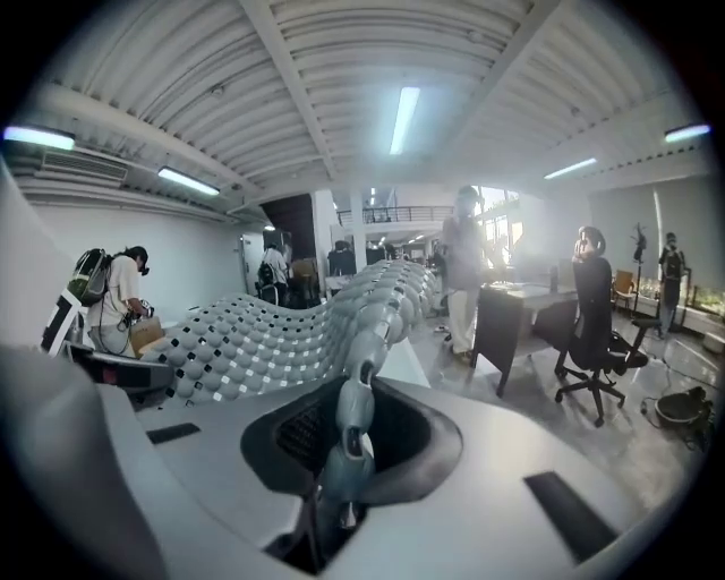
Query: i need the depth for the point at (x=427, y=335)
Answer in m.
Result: I'd say 2.167 meters.
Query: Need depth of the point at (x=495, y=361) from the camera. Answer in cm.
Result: 103.0 centimeters from the camera.
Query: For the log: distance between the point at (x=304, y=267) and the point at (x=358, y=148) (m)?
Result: About 2.403 meters.
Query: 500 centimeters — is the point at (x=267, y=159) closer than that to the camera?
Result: Yes
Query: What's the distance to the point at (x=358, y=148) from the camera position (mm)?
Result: Close to 2244 millimeters.
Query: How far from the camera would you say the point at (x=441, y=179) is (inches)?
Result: 116.4 inches.
